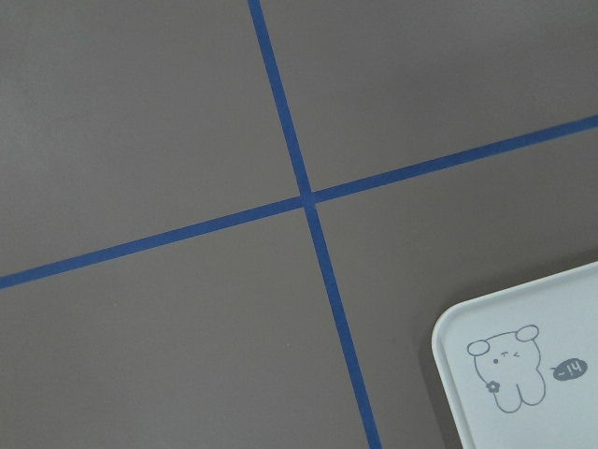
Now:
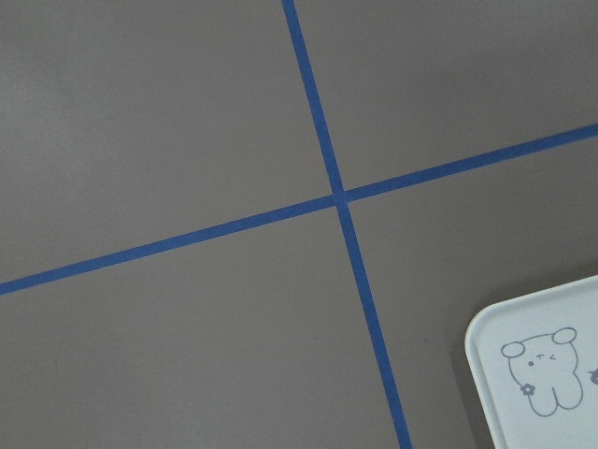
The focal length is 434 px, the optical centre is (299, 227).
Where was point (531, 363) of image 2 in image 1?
[495, 361]
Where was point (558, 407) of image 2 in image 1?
[522, 403]
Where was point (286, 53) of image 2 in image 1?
[253, 53]
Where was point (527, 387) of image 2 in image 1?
[492, 385]
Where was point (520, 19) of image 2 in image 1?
[484, 22]
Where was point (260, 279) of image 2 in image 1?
[227, 281]
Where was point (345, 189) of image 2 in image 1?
[313, 190]
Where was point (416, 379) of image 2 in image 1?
[384, 379]
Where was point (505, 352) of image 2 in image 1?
[471, 350]
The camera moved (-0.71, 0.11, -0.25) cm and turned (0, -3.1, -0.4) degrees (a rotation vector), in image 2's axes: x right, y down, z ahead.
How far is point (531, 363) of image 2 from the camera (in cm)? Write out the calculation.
Match in image 1: (495, 361)
Lens distortion: small
Without the rotation = (495, 361) rotated by (0, 3.1, 0.4) degrees = (523, 366)
Parallax in x = 523 - 531 = -8 px, too small to triangulate
Depth ≈ 34.5 cm
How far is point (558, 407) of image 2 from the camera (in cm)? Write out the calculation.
Match in image 1: (522, 403)
Lens distortion: small
Without the rotation = (522, 403) rotated by (0, 3.1, 0.4) degrees = (551, 410)
Parallax in x = 551 - 558 = -7 px, too small to triangulate
Depth ≈ 34.2 cm
